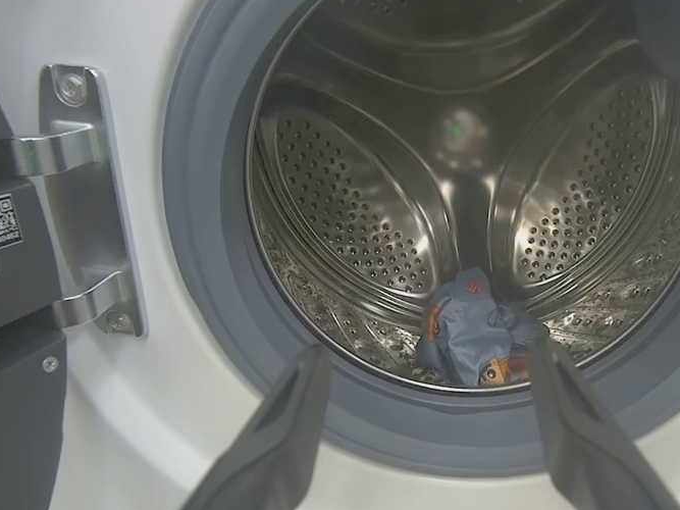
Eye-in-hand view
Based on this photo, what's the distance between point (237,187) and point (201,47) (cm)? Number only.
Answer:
7.7
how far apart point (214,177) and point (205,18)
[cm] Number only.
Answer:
7.0
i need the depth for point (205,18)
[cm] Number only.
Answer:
23.7
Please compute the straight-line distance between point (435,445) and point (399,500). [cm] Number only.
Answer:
6.2
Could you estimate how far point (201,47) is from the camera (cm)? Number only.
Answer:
24.1
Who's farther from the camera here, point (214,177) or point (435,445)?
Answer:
point (435,445)
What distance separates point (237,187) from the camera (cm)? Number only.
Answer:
29.6
